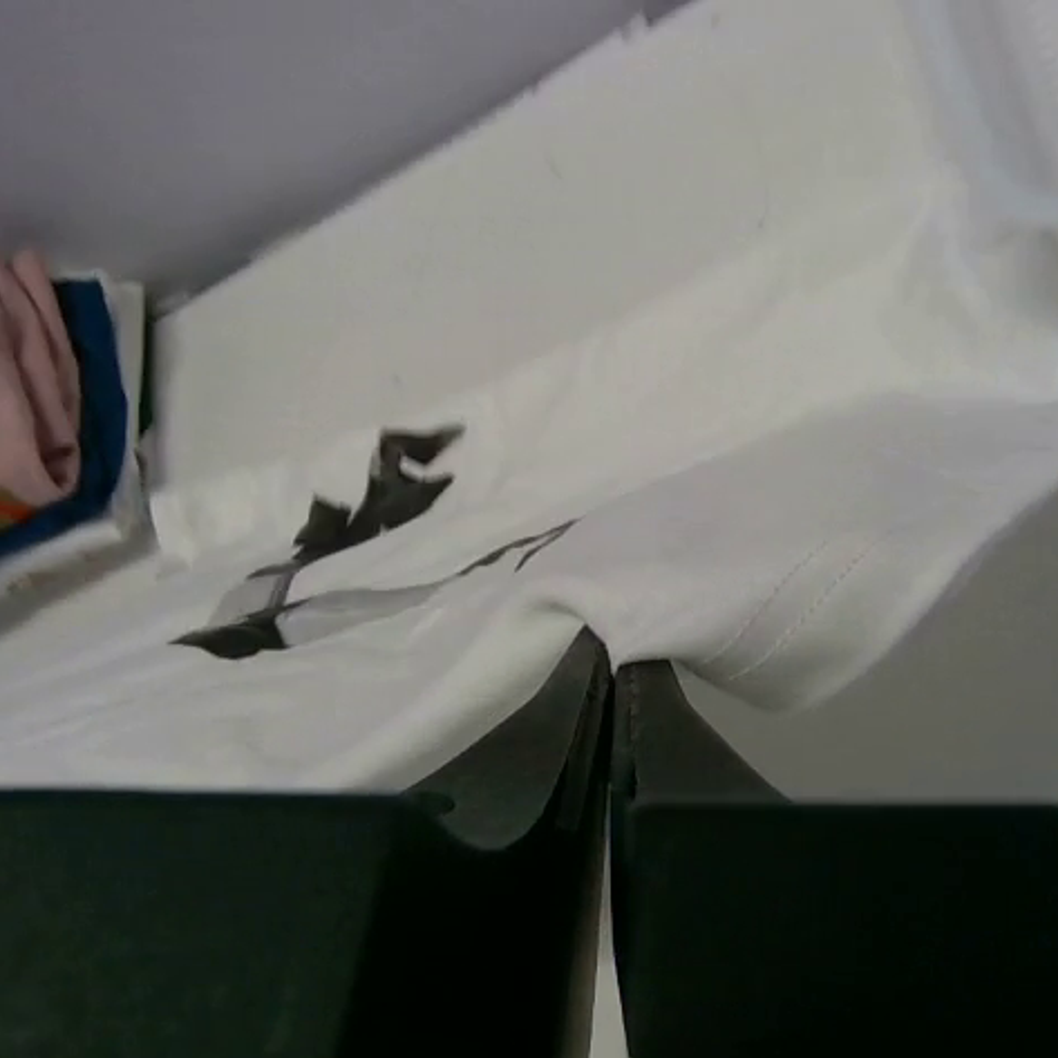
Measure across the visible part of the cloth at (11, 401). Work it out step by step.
Physical span ≈ 19.9 cm
Edge pixels: (11, 262), (11, 526)
Span in the image = 526 - 262 = 264 px
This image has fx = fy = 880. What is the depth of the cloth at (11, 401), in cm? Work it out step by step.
Distance = focal length * physical span / span in the image = 880 * 19.9 / 264 = 66.3 cm
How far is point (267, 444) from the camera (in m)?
0.635
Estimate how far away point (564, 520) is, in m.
0.482
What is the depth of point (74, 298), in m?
0.670
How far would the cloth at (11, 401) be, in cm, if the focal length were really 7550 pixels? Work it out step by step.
Distance = focal length * physical span / span in the image = 7550 * 19.9 / 264 = 569.1 cm
